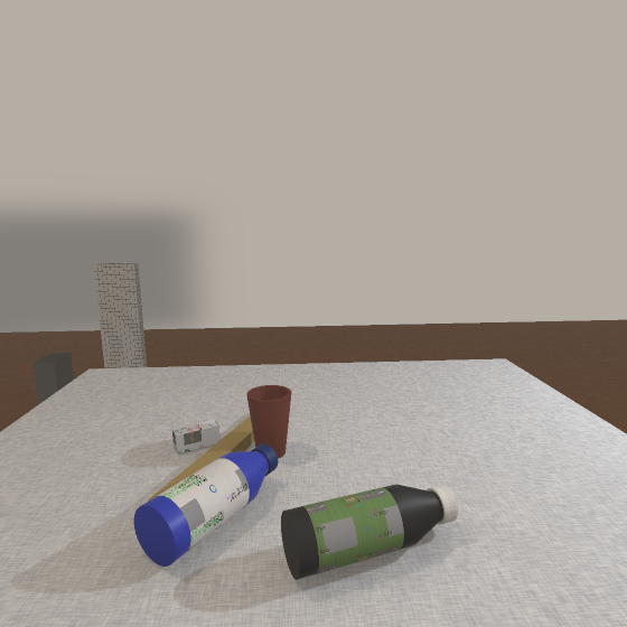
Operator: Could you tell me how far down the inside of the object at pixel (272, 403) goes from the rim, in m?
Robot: 0.071 meters
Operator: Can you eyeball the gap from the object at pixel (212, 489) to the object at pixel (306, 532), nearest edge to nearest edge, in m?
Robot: 0.051 meters
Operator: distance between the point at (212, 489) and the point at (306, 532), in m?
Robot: 0.097 meters
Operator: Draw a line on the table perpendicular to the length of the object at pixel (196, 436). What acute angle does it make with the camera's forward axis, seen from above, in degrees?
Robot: 31 deg
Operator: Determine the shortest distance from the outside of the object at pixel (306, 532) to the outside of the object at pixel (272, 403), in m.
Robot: 0.141 meters
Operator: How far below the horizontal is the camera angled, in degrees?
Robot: 11 deg
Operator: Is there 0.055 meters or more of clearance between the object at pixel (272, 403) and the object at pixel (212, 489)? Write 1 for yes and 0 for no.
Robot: 0
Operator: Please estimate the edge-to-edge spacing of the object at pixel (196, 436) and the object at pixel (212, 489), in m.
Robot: 0.092 meters
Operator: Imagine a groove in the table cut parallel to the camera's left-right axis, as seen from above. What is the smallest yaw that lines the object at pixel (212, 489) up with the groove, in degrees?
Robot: 57 deg
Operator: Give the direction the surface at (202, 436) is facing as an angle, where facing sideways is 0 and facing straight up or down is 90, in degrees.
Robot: 1 deg
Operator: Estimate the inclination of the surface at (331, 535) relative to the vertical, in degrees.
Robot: 36 deg
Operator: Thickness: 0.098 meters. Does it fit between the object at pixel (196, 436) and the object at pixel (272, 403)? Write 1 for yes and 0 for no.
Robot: 0
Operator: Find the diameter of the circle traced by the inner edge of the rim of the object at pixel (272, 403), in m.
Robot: 0.044 meters
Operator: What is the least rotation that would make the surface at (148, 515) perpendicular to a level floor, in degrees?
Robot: 0 deg
